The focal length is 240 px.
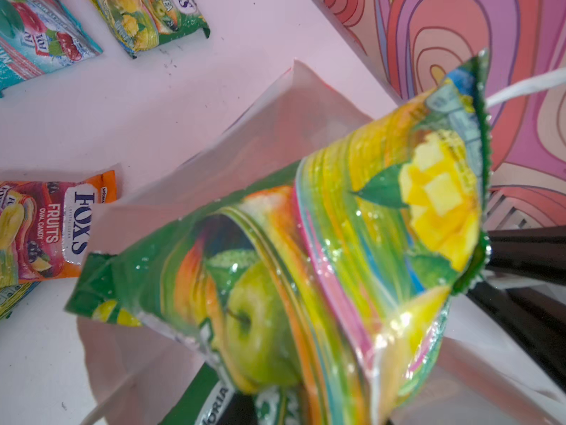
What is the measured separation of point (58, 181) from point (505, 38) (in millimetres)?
656

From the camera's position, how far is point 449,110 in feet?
0.194

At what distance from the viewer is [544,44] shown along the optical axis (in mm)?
282

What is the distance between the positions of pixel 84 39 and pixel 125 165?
19.8 cm

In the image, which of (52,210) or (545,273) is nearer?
(545,273)

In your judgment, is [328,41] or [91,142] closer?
[91,142]

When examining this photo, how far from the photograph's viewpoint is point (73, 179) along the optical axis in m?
0.356

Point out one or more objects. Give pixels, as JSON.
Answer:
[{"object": "green fruit snack pouch", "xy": [324, 258]}]

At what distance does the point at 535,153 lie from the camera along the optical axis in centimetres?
35.7

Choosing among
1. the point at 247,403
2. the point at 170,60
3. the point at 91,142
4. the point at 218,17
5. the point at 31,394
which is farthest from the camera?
the point at 218,17

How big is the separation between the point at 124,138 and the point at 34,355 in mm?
281

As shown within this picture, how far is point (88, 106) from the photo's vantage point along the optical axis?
0.378 meters

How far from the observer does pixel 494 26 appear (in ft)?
1.027

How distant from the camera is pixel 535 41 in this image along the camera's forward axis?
0.941 feet

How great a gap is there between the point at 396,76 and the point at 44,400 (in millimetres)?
730

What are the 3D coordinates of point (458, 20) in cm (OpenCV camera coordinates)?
(27.2, -27.7, 34.4)

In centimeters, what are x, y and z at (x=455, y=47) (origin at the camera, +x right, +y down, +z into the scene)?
(28.5, -25.3, 36.7)

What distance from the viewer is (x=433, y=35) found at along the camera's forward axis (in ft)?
1.259
